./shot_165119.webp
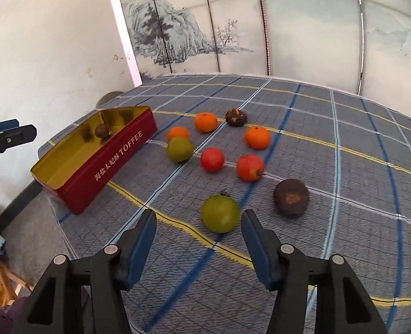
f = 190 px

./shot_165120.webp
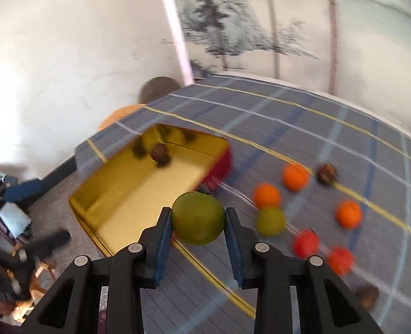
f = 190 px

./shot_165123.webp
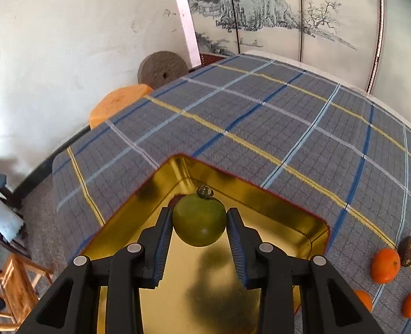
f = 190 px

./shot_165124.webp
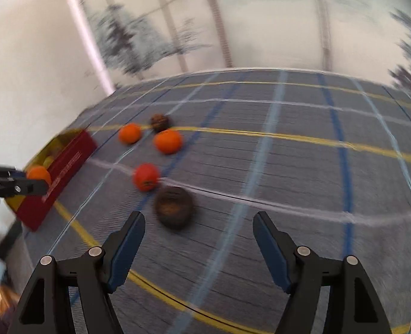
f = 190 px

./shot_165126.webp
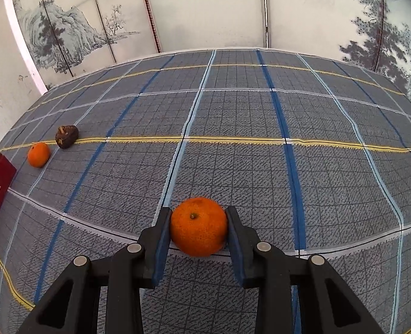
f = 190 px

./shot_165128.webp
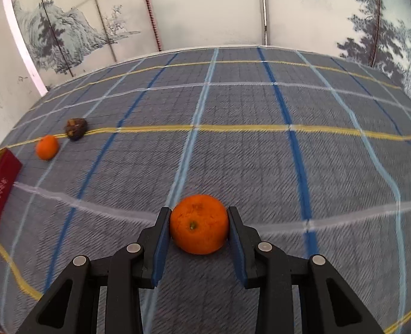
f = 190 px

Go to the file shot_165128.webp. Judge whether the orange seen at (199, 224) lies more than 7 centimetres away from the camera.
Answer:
yes
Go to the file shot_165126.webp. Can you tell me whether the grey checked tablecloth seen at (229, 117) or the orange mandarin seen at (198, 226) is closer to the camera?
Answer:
the orange mandarin
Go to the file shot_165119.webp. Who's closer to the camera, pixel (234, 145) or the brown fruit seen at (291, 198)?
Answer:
the brown fruit seen at (291, 198)
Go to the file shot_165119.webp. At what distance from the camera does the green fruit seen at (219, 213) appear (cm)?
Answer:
16 centimetres
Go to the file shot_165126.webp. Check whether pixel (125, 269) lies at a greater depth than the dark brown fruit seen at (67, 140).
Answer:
no
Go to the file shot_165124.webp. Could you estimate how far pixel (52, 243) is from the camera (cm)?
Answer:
17 centimetres
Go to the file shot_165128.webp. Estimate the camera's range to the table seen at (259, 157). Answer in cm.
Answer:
16 centimetres
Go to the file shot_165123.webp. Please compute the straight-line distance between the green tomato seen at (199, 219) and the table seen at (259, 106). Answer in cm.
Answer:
27 centimetres
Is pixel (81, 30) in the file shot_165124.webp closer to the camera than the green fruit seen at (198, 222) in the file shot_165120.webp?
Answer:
no
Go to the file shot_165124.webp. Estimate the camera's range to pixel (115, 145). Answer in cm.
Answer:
32 centimetres
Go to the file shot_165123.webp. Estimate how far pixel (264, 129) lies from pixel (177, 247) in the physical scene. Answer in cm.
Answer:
21 centimetres
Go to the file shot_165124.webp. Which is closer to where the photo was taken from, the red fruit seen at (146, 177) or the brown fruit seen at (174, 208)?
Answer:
the brown fruit
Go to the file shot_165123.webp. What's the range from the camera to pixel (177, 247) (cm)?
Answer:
18 centimetres
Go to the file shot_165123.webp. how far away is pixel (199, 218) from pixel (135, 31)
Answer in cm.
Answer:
160 centimetres
